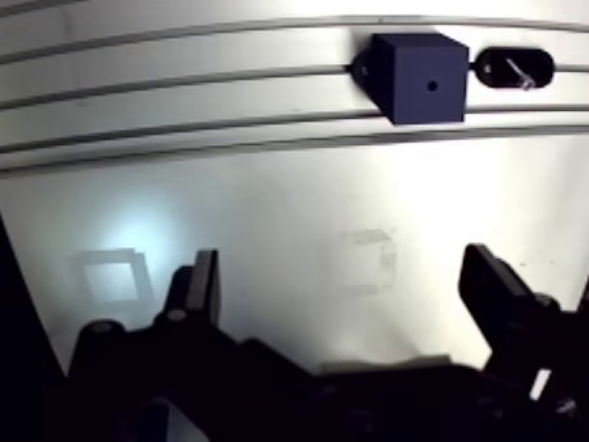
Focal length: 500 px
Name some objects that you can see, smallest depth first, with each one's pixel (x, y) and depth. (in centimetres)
1. dark blue cube: [412, 79]; 42.6 cm
2. black oval metal part: [495, 67]; 48.1 cm

